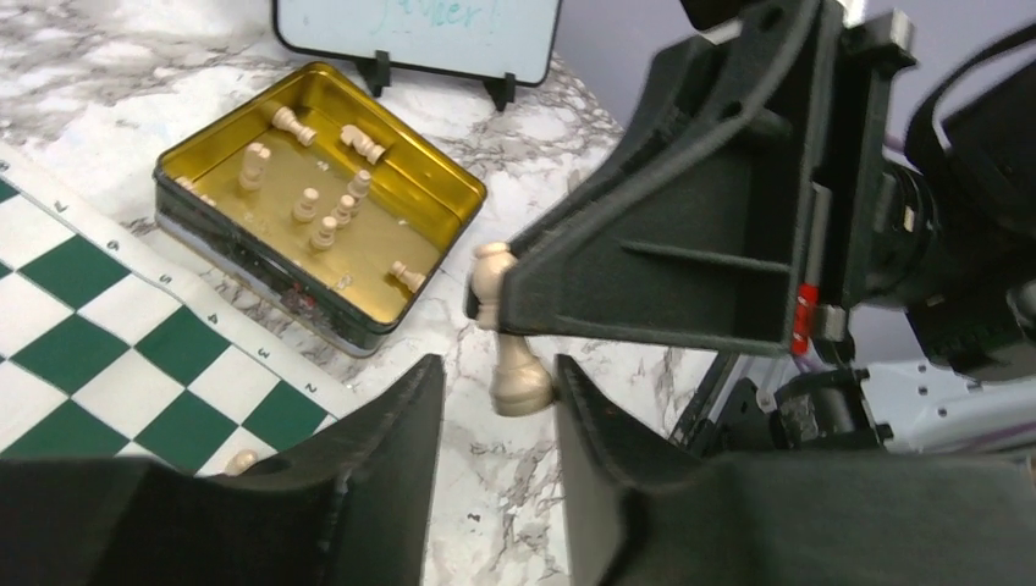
Quick one: depth of the gold tin at pixel [235, 237], in metres? Round it. Number only.
0.32
Quick one: depth of the pawn at pixel [303, 213], in metres? Round it. Number only.
0.39
Quick one: depth of the green-and-white checkered board at pixel [145, 372], in metres? Round it. Number only.
0.30
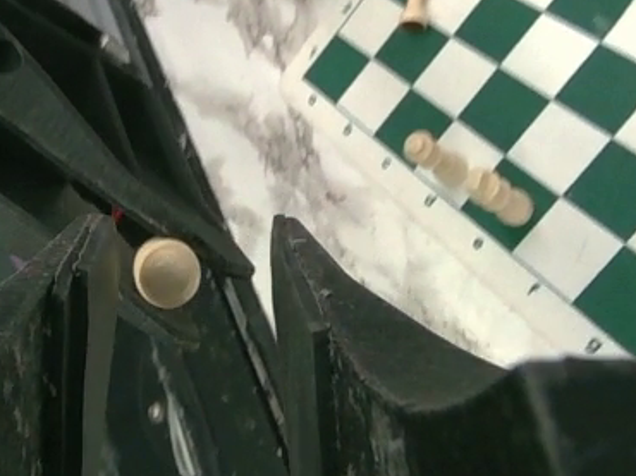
Quick one: depth of the pawn at pixel [167, 262], in metres? Round it. Number only.
0.17
